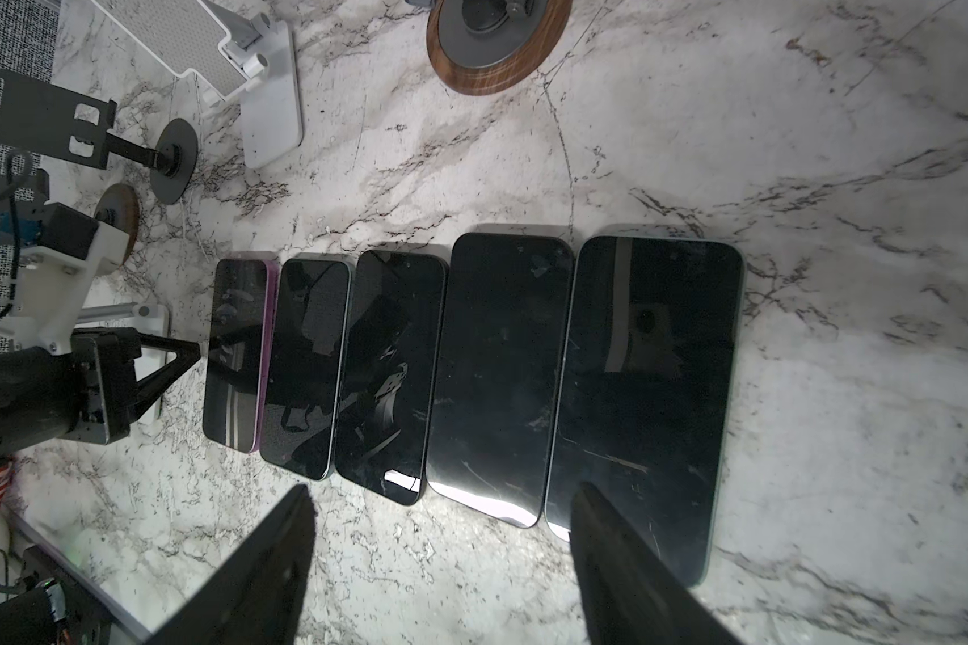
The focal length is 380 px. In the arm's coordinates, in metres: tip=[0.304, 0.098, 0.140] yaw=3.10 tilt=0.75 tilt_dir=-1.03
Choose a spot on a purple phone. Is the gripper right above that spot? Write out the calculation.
Purple phone: at (245, 282)
Where the gripper would land: (538, 422)
Offset right in the picture ≈ -0.239 m
Offset up in the picture ≈ 0.087 m
Picture right, in the arm's axes = (cos(yaw), sin(yaw)) = (cos(3.10), sin(3.10)) = (-0.999, 0.042)
Picture up, in the arm's axes = (-sin(yaw), cos(yaw)) = (-0.042, -0.999)
Move = offset right × picture right + offset up × picture up = -0.239 × (-0.999, 0.042) + 0.087 × (-0.042, -0.999) = (0.235, -0.097) m
Goal = tip + move = (0.304, 0.098) + (0.235, -0.097) = (0.539, 0.001) m
Distance to move = √(0.235² + (-0.097)²) = 0.254 m
Lined up (within 0.02 m)? 0.254 ≥ 0.02, so no
